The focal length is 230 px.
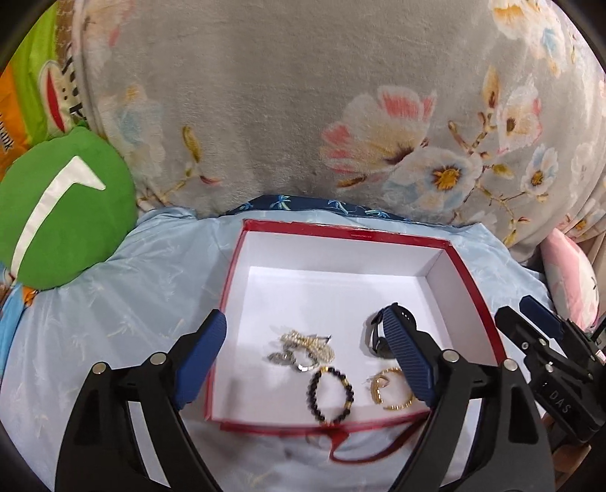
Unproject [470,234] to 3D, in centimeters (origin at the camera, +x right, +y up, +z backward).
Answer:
(41.6, 2.8, -47.2)

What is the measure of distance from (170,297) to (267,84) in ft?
1.103

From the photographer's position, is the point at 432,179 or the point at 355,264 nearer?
the point at 355,264

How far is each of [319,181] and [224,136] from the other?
0.187 meters

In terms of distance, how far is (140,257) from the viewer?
0.332 m

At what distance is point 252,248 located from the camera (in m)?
0.332

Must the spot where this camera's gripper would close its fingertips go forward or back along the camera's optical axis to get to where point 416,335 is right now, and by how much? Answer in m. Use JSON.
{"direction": "back", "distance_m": 0.046}

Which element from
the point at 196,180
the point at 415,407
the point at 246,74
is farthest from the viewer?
the point at 196,180

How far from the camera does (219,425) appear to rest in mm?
182

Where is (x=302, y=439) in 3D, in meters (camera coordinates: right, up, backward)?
(0.000, -0.206, -0.184)

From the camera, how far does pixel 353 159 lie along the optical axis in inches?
14.69

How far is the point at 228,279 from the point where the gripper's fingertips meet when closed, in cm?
12.7

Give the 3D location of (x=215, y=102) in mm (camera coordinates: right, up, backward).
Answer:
(-132, 215, -286)

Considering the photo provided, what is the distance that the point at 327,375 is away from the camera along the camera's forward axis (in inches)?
9.68

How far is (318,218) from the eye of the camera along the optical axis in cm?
39.8

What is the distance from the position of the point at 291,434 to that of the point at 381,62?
1.552 ft

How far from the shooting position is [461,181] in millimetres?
393

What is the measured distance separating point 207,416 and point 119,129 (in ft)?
1.561

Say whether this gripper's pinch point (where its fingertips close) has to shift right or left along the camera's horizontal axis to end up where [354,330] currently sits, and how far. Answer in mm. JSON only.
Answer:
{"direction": "right", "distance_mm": 70}

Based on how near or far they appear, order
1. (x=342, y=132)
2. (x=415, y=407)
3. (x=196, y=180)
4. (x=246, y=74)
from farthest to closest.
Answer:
(x=196, y=180), (x=342, y=132), (x=246, y=74), (x=415, y=407)

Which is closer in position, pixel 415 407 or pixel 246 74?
pixel 415 407

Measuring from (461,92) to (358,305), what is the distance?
0.390 metres

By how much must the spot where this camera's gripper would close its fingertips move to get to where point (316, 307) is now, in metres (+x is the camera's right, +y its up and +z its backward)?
(0.019, -0.052, -0.190)

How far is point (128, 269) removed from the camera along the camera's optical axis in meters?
0.313

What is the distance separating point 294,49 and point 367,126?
16.5 centimetres

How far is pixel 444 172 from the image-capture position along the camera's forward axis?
14.90 inches

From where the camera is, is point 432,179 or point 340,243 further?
point 432,179
